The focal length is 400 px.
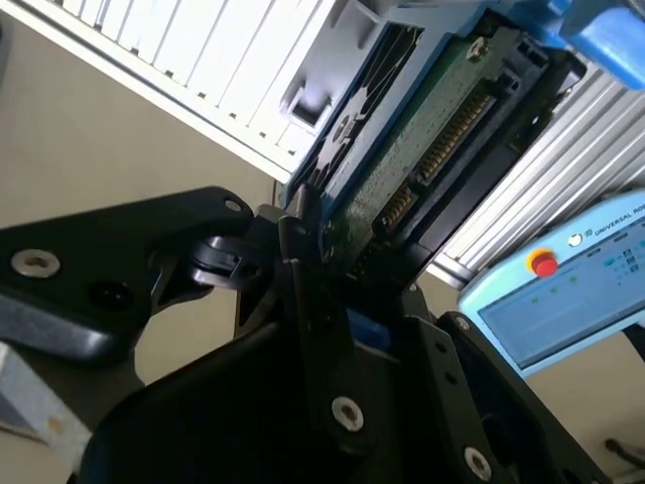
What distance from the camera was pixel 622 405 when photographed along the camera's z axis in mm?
2040

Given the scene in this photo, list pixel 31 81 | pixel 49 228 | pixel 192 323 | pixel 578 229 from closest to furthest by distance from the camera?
pixel 49 228
pixel 578 229
pixel 31 81
pixel 192 323

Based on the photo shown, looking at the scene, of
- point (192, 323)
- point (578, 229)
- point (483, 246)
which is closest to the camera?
point (578, 229)

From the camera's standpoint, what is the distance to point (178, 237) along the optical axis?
92 mm

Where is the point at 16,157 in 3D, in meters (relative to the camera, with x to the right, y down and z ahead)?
(-1.047, -0.283, 1.360)

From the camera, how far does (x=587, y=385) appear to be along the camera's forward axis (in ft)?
6.430

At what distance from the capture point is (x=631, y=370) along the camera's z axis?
1.897 meters

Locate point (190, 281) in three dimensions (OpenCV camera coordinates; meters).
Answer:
(-0.034, 0.011, 0.104)

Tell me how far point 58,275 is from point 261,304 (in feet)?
0.159

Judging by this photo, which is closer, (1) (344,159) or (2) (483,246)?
(1) (344,159)

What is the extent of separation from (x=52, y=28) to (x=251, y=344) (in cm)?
50.3

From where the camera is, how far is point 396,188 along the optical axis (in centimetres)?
10.9

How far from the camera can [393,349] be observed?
4.19 inches

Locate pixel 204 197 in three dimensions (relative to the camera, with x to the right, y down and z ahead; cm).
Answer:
(-3.1, -1.2, 10.7)

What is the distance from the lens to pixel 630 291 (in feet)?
1.831

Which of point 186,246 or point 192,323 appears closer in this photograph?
point 186,246

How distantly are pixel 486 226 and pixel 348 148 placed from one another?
44.2 centimetres

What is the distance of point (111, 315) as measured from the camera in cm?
6.6

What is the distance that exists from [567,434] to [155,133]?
140.2 cm

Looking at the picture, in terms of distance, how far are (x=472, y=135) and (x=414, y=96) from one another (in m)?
0.029

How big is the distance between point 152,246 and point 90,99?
1.426 metres

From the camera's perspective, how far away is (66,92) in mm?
1241

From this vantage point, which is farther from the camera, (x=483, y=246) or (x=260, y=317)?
(x=483, y=246)
